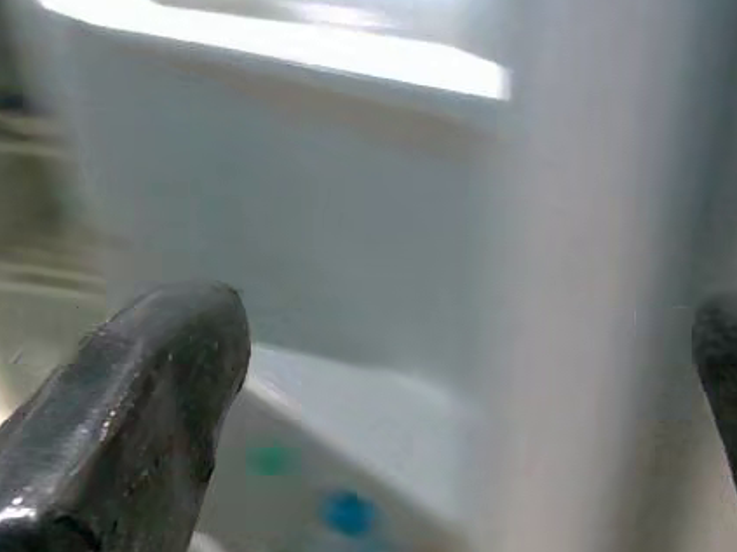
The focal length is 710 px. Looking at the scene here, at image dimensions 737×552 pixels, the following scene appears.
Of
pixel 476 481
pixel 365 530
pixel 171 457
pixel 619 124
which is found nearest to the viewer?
pixel 171 457

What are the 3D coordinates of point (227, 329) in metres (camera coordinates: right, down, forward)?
(-0.018, 0.007, 0.093)

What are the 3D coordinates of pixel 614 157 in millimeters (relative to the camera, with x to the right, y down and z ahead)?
(76, -37, 213)

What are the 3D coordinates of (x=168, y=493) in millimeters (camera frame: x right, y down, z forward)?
(-21, 23, 75)

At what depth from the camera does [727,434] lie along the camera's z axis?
8.9 cm

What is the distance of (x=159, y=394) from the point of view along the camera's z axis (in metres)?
0.071

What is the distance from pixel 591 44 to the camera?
0.634ft

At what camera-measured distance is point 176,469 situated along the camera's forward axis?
77mm

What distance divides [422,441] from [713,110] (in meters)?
0.230

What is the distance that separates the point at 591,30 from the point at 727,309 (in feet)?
0.417

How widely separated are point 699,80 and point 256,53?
7.42 inches

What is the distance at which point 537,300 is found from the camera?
0.229 meters

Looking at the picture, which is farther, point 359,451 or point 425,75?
point 359,451

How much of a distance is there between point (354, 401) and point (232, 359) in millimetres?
325

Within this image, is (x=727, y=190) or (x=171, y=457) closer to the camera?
(x=171, y=457)

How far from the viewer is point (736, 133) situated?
0.215 meters

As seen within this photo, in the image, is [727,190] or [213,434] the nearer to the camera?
[213,434]

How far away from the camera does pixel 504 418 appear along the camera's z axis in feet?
0.846

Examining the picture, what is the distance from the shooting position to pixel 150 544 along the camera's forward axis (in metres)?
0.072

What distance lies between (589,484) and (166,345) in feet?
0.802

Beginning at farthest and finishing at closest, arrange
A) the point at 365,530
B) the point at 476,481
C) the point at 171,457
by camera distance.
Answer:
the point at 365,530 > the point at 476,481 > the point at 171,457

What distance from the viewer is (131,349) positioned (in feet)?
0.239

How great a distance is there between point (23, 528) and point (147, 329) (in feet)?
0.082
